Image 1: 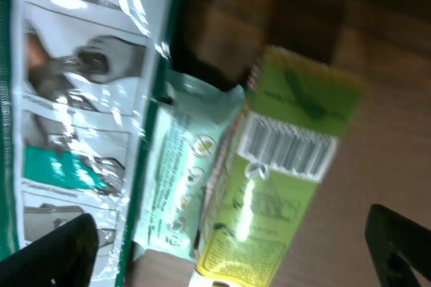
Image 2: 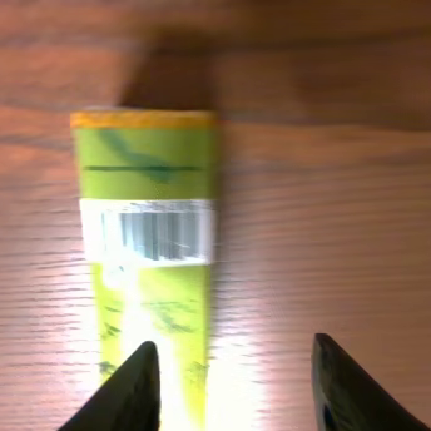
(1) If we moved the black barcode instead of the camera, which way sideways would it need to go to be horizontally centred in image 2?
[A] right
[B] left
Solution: [A]
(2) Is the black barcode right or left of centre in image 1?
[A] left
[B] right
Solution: [B]
